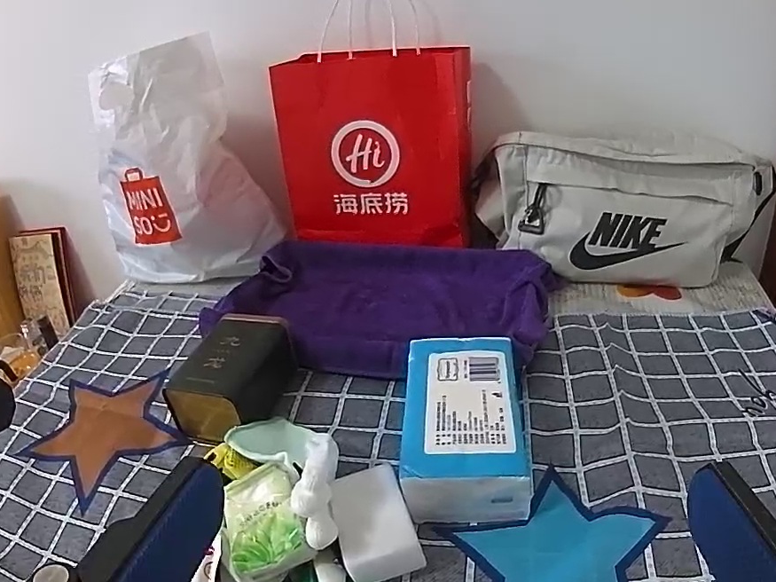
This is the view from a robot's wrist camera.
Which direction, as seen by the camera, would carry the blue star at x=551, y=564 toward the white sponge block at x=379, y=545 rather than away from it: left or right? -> Left
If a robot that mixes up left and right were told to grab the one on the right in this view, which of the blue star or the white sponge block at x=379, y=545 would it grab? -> The white sponge block
